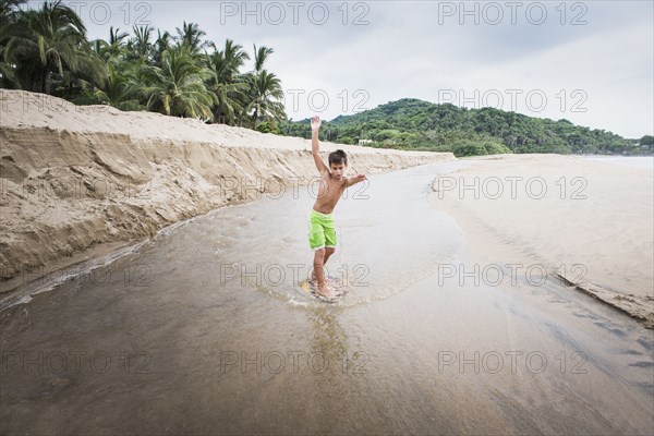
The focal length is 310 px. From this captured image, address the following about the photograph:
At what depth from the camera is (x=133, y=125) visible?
621 cm

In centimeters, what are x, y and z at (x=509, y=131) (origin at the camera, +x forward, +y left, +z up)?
(7569, -4472, 2123)

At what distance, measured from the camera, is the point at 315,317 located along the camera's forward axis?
2.68 metres

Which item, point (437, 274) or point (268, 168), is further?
point (268, 168)

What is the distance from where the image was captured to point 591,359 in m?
2.15

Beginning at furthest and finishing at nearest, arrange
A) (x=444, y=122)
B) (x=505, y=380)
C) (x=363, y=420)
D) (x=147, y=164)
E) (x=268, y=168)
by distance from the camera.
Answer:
1. (x=444, y=122)
2. (x=268, y=168)
3. (x=147, y=164)
4. (x=505, y=380)
5. (x=363, y=420)

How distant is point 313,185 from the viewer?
11.6 meters

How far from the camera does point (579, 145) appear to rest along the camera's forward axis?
7750 cm

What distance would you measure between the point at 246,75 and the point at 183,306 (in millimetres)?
31159

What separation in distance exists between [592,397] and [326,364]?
5.21 feet

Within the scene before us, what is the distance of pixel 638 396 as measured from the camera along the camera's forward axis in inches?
71.8

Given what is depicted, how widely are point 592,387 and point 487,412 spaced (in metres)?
0.77

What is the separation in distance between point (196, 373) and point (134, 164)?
4649 millimetres

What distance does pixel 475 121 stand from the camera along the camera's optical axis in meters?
78.1

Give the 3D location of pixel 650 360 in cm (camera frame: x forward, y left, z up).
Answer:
(212, -221, -97)

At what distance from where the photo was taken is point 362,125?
231ft

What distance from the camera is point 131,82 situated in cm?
1886

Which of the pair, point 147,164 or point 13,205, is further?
point 147,164

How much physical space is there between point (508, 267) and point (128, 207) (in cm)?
522

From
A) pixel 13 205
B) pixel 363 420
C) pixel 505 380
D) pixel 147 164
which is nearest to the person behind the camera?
pixel 363 420

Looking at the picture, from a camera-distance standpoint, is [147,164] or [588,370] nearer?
[588,370]

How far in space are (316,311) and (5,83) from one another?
76.2 feet

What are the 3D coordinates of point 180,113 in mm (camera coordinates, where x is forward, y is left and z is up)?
(20000, 9489, 6738)
